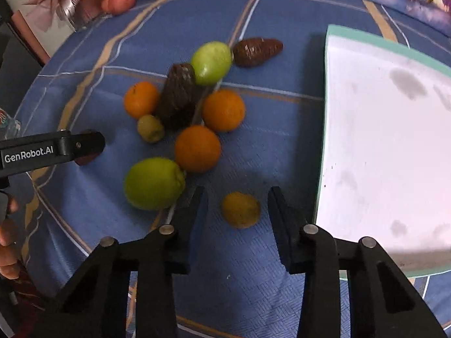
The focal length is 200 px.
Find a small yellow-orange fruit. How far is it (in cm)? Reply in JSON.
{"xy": [241, 209], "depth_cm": 12.0}
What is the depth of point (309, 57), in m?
0.20
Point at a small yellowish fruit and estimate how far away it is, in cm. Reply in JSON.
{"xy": [150, 128], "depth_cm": 16.2}
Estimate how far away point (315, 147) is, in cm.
15.2
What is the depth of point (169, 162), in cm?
13.6
